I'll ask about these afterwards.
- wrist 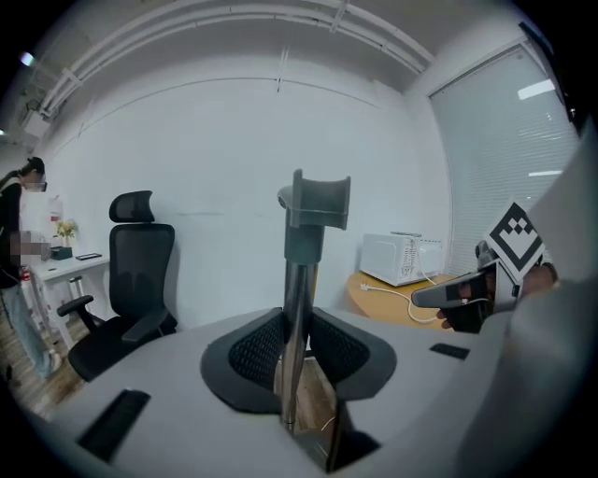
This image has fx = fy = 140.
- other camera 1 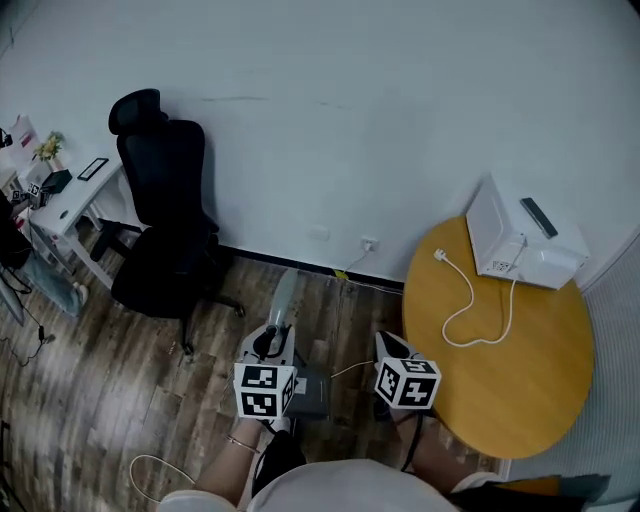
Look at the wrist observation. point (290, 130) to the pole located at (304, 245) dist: 97.1 cm
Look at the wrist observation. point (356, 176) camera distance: 86.6 cm
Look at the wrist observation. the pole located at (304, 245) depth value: 8.0 cm
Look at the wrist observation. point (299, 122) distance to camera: 75.4 cm
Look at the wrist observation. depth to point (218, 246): 74.0 cm
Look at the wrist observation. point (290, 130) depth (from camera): 75.0 cm
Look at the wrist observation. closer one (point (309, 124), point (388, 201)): Point (309, 124)
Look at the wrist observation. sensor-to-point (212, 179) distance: 69.5 cm
